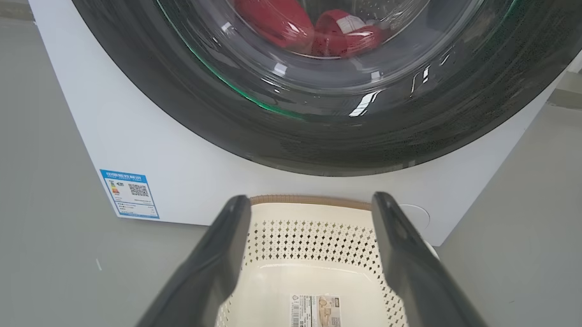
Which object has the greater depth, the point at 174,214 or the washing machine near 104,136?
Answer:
point at 174,214
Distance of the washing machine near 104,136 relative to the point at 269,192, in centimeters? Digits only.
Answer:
23
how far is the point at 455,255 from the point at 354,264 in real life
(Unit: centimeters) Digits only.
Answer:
22
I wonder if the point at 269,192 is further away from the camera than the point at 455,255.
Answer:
no
